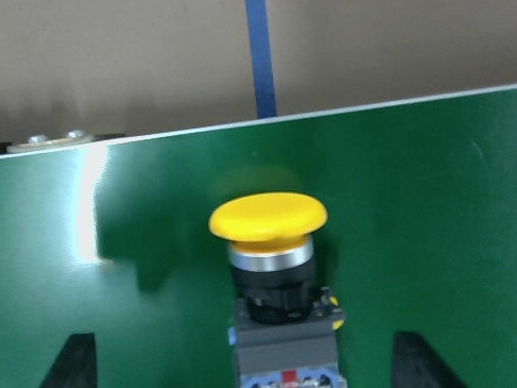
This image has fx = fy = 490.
How far from the camera would you say the yellow button near (263, 217) is? I need it in centimeters.
17.3
Relative to the gripper, how far over to the left or right is the yellow button near (263, 217)? I need it in centimeters.
0.6 to the right
how far up or down should you move the gripper, in its own frame, to line up on the yellow button near (263, 217)? I need it in centimeters.
3.8 up
